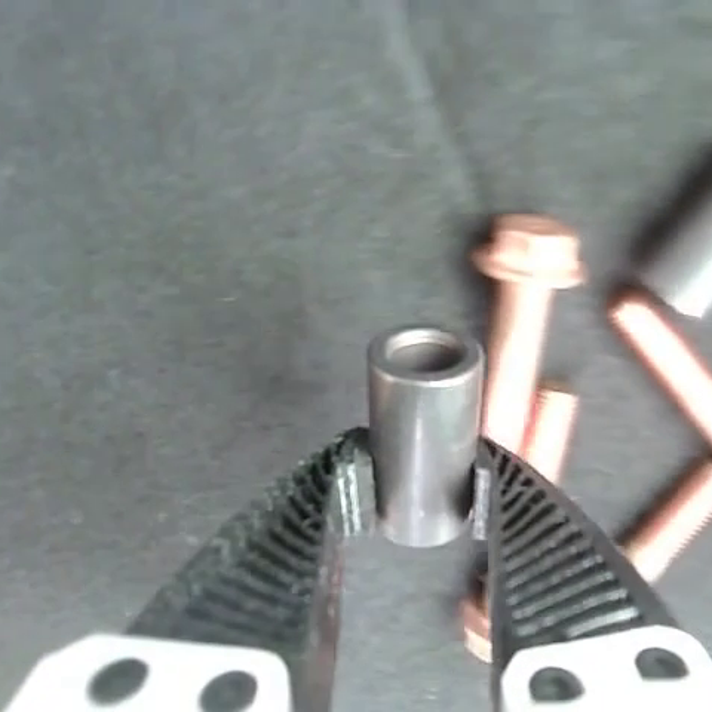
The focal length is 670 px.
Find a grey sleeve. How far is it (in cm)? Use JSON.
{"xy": [423, 398], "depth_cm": 10.9}
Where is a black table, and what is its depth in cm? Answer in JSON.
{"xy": [190, 195], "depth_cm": 14.9}
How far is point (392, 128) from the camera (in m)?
0.145
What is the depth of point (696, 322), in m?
0.166
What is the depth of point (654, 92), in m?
0.145
